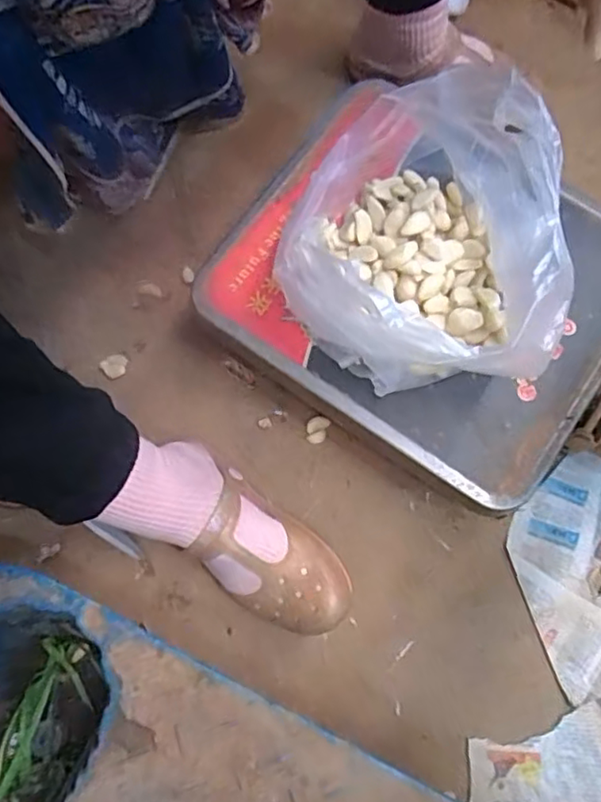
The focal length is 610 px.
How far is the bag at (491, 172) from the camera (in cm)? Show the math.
Opposite edges: (424, 79), (422, 385)
True size ~ 23.8 cm
Apparent size = sqrt((424 - 422)**2 + (385 - 79)**2) = 306 px
Distance from the camera = focal length * true size / apparent size = 610 * 23.8 / 306 = 47.4 cm
